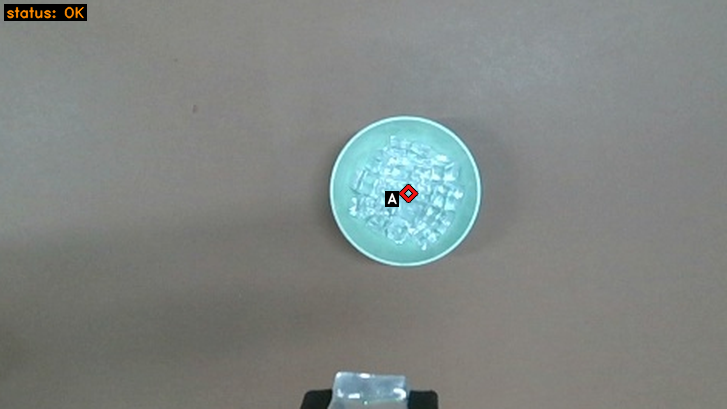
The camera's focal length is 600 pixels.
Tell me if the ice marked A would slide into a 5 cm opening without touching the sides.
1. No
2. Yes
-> 1.
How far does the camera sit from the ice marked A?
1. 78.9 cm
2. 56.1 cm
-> 2.
